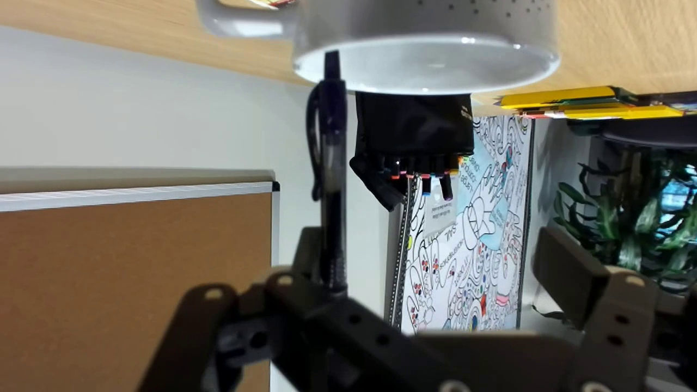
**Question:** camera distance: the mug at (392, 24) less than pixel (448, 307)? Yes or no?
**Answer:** Yes.

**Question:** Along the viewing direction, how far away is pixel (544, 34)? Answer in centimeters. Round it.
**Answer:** Approx. 11 cm.

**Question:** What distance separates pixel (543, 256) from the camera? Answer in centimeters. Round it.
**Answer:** Approx. 15 cm.

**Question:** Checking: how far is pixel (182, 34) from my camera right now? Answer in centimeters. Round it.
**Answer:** Approx. 42 cm.

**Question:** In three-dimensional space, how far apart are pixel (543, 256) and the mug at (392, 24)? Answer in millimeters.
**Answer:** Approx. 104 mm.

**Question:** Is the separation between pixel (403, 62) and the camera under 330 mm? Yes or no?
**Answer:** Yes.

